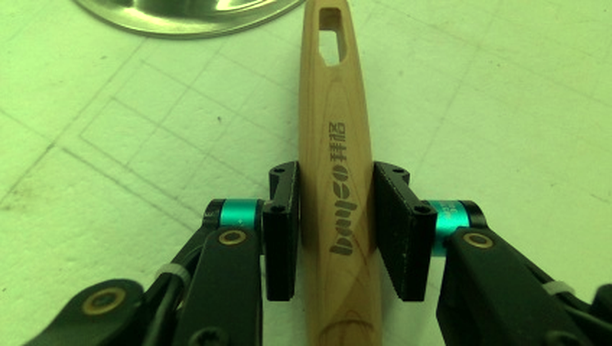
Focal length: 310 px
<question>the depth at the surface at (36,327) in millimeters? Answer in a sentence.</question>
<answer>The z-distance from the camera to the surface at (36,327) is 102 millimeters.</answer>
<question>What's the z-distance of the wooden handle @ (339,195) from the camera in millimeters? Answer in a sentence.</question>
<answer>Looking through the camera, the wooden handle @ (339,195) is about 84 millimeters away.</answer>
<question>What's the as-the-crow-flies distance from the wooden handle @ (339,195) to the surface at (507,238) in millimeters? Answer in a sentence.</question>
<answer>Measured point to point, the wooden handle @ (339,195) and the surface at (507,238) are 70 millimeters apart.</answer>
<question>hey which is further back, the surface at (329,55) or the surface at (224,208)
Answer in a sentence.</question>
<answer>For the surface at (329,55) versus the surface at (224,208), the deeper object is the surface at (329,55).</answer>
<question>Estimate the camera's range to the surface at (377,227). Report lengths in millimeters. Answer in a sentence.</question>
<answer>The camera's distance to the surface at (377,227) comes out to 87 millimeters.</answer>
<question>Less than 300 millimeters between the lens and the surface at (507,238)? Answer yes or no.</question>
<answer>Yes.</answer>
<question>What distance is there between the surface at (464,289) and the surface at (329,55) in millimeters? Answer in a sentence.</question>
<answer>The Euclidean distance from the surface at (464,289) to the surface at (329,55) measures 103 millimeters.</answer>
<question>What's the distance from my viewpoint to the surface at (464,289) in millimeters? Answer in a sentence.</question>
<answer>The surface at (464,289) lies at roughly 61 millimeters from the camera.</answer>
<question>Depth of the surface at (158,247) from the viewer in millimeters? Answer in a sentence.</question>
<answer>The surface at (158,247) has a depth from the camera of 110 millimeters.</answer>
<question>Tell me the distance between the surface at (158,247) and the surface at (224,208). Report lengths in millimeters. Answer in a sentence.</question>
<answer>distance from the surface at (158,247) to the surface at (224,208) is roughly 47 millimeters</answer>
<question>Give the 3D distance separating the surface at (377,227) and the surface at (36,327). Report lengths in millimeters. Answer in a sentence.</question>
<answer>The straight-line distance between the surface at (377,227) and the surface at (36,327) is 115 millimeters.</answer>
